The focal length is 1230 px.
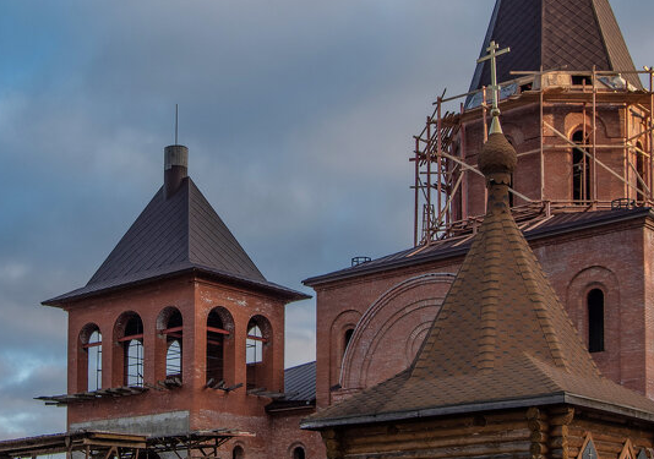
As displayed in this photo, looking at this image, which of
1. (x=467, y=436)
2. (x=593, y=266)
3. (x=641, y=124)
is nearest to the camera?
(x=467, y=436)

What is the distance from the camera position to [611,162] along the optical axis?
2688cm

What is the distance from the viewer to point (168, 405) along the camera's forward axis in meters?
27.9

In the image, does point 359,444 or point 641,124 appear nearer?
point 359,444

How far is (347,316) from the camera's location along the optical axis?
89.4 feet

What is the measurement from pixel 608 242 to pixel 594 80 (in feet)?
14.8

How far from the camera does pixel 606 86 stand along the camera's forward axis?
26742 millimetres

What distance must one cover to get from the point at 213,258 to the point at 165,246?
1.25 metres

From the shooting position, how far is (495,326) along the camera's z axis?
1763 cm

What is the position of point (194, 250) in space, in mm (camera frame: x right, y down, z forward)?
(-3113, 493, 28823)

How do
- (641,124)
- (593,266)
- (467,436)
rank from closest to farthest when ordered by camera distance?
1. (467,436)
2. (593,266)
3. (641,124)

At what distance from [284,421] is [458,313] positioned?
11.6 m

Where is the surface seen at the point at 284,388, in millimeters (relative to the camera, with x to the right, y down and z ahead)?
(-1096, 4039, 31720)

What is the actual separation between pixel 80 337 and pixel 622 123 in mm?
13945

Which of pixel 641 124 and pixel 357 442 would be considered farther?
pixel 641 124

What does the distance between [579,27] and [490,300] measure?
11.5 m

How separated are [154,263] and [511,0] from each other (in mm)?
10326

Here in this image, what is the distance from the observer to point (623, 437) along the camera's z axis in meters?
17.8

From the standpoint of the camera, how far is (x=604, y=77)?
26.9m

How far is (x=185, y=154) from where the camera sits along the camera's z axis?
104ft

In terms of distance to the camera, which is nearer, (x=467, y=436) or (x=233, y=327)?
(x=467, y=436)

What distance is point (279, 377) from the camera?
3039 centimetres

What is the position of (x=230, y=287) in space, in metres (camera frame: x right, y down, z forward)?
(-2.28, 1.36, 29.28)
